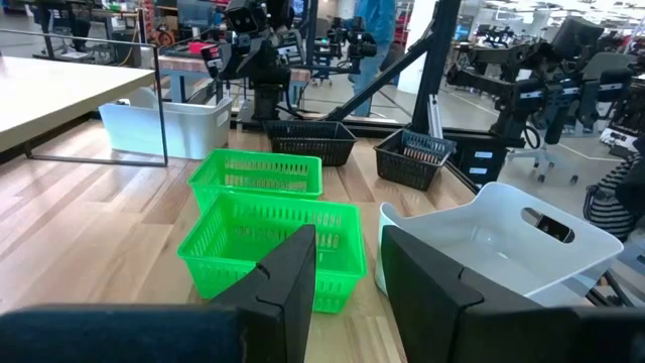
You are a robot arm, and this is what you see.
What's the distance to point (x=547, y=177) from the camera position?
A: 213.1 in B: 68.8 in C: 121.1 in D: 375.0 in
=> C
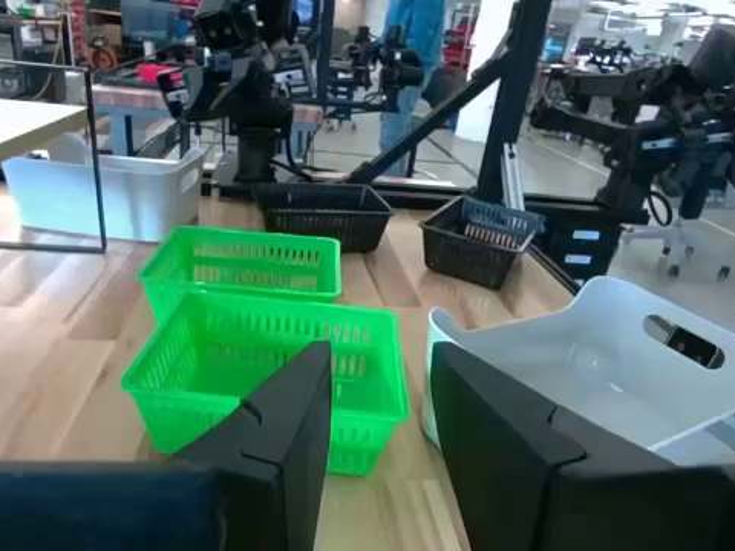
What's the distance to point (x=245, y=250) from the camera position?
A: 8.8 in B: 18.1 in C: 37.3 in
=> B
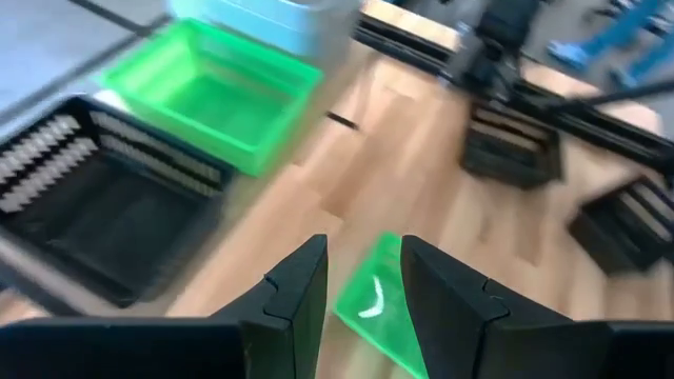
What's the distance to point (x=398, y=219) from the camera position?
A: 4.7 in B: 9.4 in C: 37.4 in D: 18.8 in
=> D
